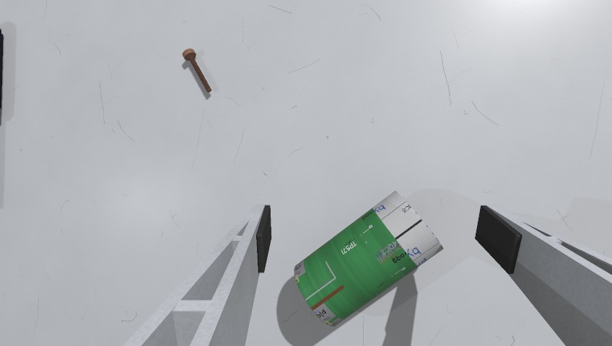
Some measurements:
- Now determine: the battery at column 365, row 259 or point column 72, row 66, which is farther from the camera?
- Point column 72, row 66 sits farther back.
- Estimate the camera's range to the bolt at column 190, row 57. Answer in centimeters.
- The depth is 19.2 cm.
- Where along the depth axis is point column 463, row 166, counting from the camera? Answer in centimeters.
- Estimated at 16.5 cm.
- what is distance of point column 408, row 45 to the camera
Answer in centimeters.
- Point column 408, row 45 sits about 17.3 cm away.
